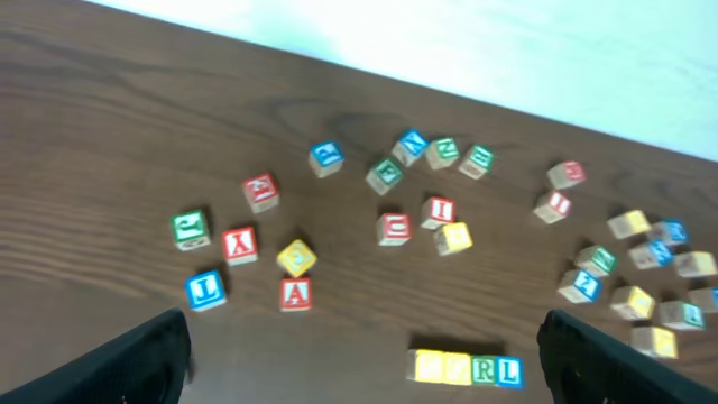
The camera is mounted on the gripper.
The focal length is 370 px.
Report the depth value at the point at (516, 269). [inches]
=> 18.5 in
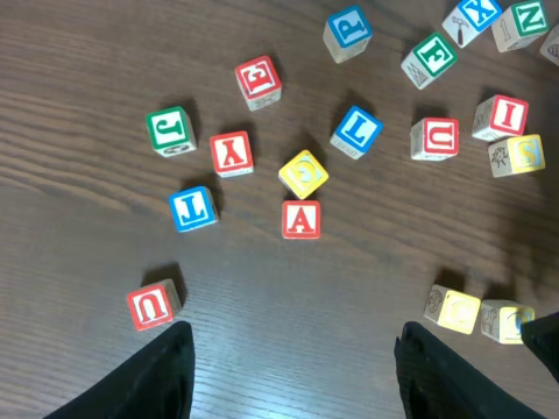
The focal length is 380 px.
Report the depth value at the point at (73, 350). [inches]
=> 12.8 in
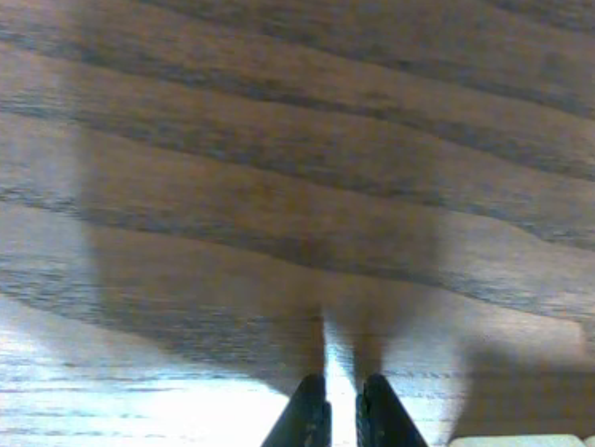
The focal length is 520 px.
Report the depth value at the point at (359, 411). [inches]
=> 3.8 in
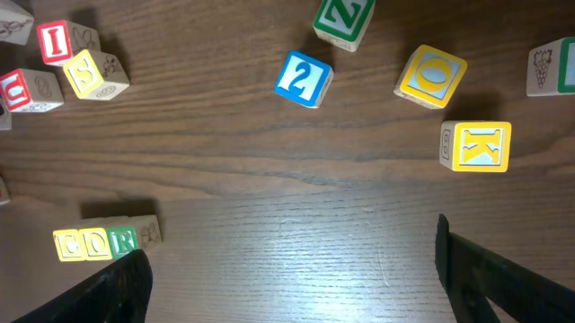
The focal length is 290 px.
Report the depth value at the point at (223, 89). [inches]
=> 9.4 in
